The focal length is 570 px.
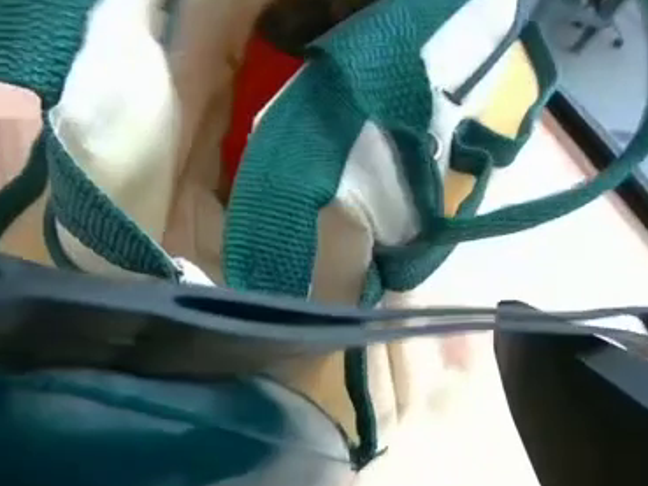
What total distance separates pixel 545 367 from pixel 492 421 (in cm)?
15.9

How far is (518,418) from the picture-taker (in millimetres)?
96

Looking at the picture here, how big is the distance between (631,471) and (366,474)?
138 mm

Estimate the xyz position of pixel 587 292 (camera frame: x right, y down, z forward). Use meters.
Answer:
(0.147, 0.027, 0.316)

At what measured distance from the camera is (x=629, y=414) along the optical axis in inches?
2.65

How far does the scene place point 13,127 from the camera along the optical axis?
212 millimetres

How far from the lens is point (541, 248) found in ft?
1.055

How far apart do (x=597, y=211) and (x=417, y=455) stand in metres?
0.247

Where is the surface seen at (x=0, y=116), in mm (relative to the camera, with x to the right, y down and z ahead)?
(-120, -47, 212)

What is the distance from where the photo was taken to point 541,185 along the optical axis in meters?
0.362

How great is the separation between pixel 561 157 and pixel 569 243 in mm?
89

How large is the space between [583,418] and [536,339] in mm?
15

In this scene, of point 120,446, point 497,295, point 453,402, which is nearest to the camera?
point 120,446

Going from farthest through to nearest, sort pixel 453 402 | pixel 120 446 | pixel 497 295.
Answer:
pixel 497 295 > pixel 453 402 > pixel 120 446

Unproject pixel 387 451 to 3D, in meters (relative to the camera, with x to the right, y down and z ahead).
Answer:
(0.022, 0.073, 0.201)

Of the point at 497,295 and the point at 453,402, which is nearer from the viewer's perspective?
the point at 453,402

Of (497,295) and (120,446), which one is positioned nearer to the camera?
(120,446)

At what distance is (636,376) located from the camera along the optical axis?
2.90 inches

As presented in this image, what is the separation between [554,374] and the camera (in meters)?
0.084

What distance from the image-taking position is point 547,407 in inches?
3.40

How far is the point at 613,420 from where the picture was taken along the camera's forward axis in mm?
70
